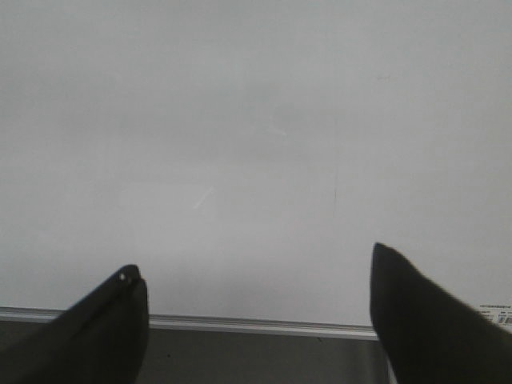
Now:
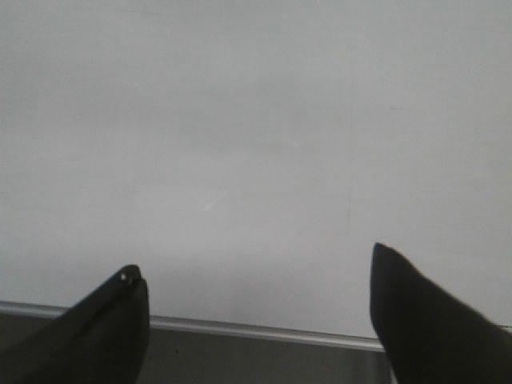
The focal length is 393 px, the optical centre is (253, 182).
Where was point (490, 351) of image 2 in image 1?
on the gripper
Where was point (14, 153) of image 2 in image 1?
out of view
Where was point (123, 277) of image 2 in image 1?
on the gripper
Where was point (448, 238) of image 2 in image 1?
[439, 216]
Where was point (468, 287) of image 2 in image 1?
[461, 268]
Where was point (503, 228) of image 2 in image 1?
[496, 204]
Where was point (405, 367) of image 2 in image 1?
on the gripper
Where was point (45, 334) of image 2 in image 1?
on the gripper
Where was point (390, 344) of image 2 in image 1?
on the gripper
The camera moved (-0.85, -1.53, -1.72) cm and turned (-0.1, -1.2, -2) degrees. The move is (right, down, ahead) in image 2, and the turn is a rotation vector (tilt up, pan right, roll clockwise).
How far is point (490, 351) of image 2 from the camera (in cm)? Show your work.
In image 1: it moves with the camera, so can't triangulate
Depth ≈ 6.7 cm
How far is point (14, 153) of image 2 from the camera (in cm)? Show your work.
In image 1: out of view, so can't triangulate
Depth ≈ 33.0 cm
